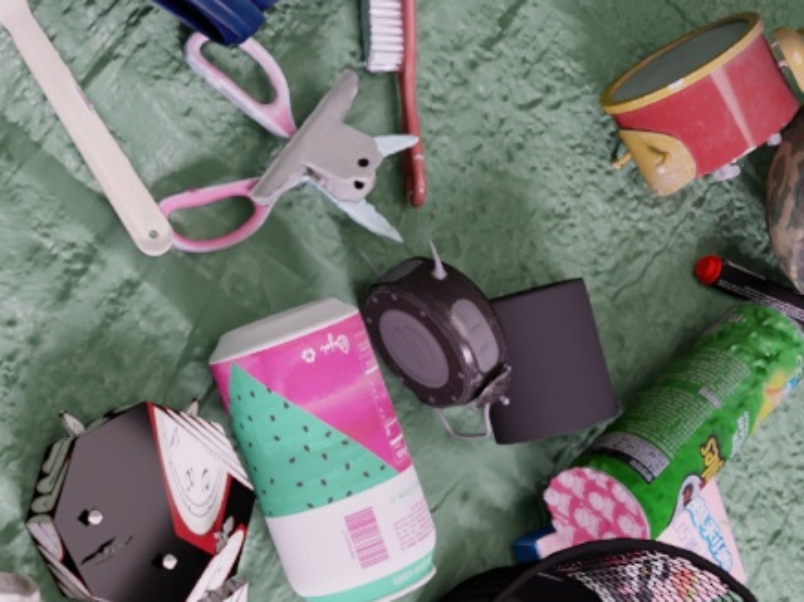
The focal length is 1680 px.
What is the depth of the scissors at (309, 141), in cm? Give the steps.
Opposite edges: (169, 240), (402, 239)
True size across the line of sight ≈ 13.5 cm
Size in the image = √((402 − 169)² + (240 − 239)²) = 233 px
Depth = focal length × true size / size in the image = 1680 × 13.5 / 233 = 97.3 cm
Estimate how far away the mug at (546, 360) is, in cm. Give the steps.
Opposite edges: (555, 282), (555, 438)
True size across the line of sight ≈ 9.8 cm
Size in the image = 438 − 282 = 156 px
Depth = focal length × true size / size in the image = 1680 × 9.8 / 156 = 105.5 cm
